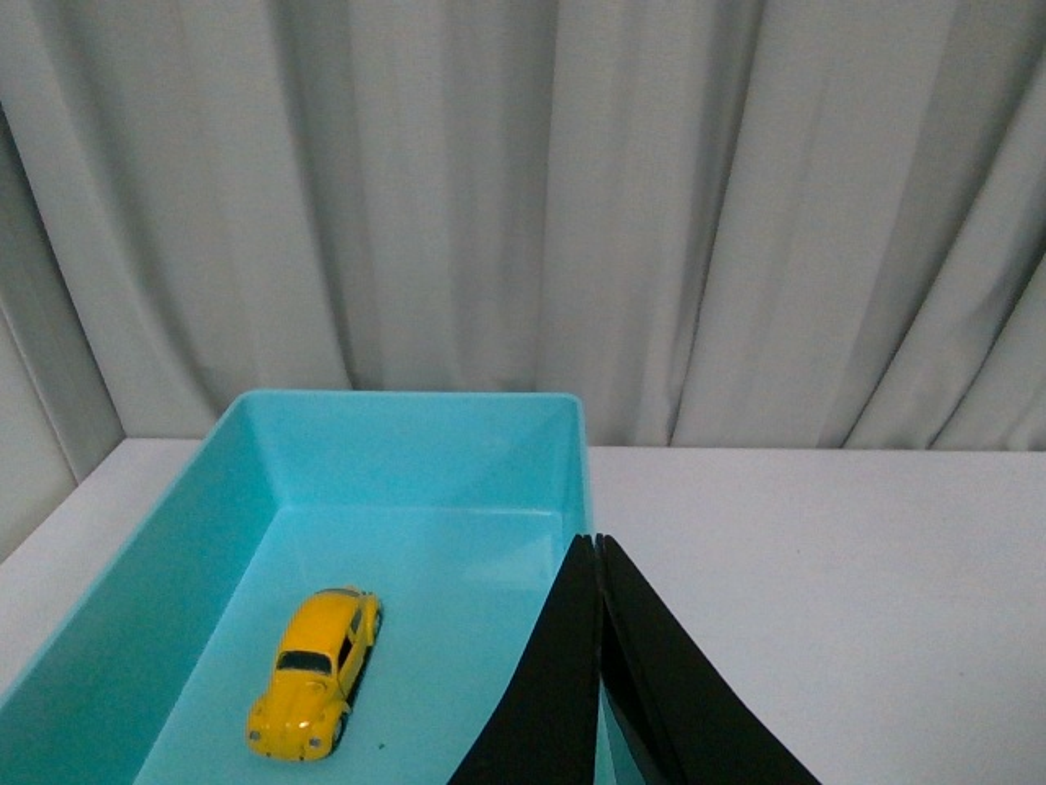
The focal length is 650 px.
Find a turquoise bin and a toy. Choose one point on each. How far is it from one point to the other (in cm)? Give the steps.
Turquoise bin: pixel (442, 502), depth ≈ 49.4 cm
Toy: pixel (296, 723), depth ≈ 32.0 cm
Gap in the image plane ≈ 9.7 cm
Depth gap = 49.4 - 32.0 = 17.4 cm
Straight-line distance = √(gap in the image plane² + depth gap²) = √(9.7² + 17.4²) = 19.9 cm
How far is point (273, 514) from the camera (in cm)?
48.7
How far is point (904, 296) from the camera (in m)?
0.497
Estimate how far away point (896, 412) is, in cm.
54.8
